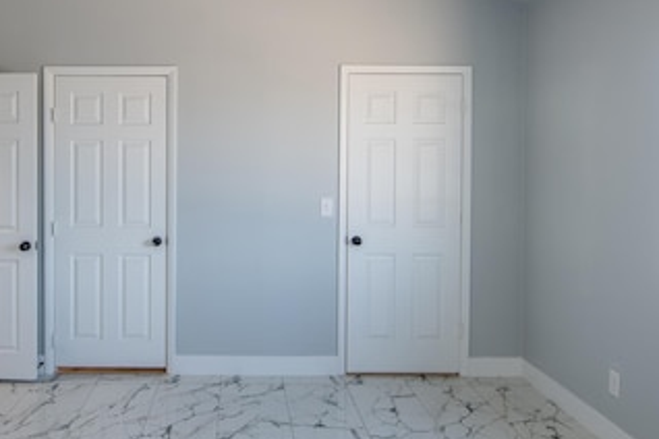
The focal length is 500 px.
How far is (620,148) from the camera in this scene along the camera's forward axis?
2960 millimetres

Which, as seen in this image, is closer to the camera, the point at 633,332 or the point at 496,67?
the point at 633,332

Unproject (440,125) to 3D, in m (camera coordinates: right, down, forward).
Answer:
(0.71, -0.67, 3.61)

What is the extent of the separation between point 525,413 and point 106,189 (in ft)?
9.69

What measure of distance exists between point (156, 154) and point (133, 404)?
1585 mm

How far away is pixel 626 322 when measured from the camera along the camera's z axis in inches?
118

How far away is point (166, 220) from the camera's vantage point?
10.8 feet

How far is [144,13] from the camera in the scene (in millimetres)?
3073

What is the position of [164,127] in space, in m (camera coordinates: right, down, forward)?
(-1.14, -0.63, 3.19)

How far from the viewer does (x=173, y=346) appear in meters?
3.36

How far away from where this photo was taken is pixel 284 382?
3472 millimetres

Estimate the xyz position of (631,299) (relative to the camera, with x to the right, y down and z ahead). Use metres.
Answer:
(1.47, 0.38, 2.97)

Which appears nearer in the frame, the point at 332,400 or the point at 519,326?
the point at 332,400

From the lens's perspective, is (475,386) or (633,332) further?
(475,386)

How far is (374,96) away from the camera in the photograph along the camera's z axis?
3488mm

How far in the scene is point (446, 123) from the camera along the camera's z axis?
3615 millimetres

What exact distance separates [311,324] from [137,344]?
3.96 feet

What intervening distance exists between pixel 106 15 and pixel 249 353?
251 centimetres

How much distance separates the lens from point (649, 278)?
9.34 ft

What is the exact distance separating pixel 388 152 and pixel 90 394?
253cm

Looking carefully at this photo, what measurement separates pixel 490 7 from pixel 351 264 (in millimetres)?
2002
